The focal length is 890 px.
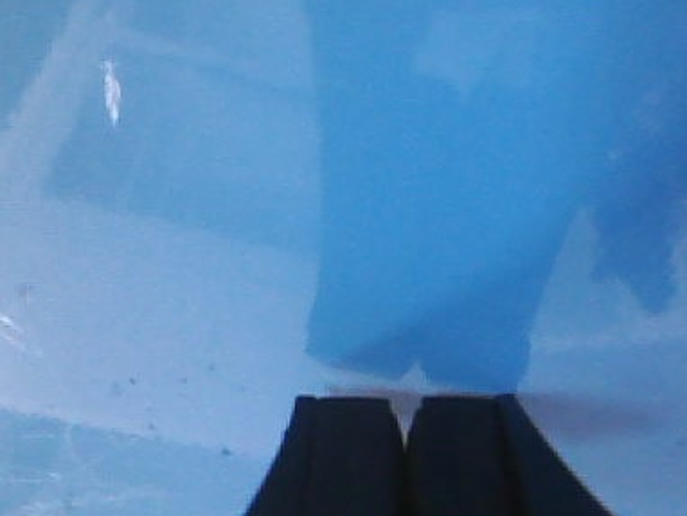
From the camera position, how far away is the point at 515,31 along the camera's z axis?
0.084 meters

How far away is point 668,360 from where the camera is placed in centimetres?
11.5

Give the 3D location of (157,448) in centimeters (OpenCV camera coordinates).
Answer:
(-3.0, 3.1, 14.7)

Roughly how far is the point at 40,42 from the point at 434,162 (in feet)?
0.138

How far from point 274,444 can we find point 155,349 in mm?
26

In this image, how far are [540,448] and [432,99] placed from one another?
4.0cm

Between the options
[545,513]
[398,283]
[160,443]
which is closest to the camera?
[545,513]

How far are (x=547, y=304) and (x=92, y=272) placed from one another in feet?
0.189

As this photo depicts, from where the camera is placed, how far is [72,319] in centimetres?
12.5

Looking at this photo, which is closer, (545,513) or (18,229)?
(545,513)

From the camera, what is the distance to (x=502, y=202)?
0.099 m

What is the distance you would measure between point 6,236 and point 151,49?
0.124ft

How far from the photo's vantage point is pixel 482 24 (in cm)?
8.4

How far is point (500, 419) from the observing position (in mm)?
104

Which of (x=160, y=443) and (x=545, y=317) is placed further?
(x=160, y=443)

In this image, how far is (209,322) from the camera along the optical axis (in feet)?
0.396

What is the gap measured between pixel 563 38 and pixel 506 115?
0.033 ft

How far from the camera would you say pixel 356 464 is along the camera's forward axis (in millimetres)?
96

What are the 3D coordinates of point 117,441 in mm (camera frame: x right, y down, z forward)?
(-36, 29, 146)

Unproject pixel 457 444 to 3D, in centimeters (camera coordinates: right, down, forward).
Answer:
(1.3, 2.1, 10.0)

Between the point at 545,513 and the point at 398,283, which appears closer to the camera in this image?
the point at 545,513

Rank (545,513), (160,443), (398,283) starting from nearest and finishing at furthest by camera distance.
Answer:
(545,513) < (398,283) < (160,443)

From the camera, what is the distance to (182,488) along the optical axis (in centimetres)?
15.4
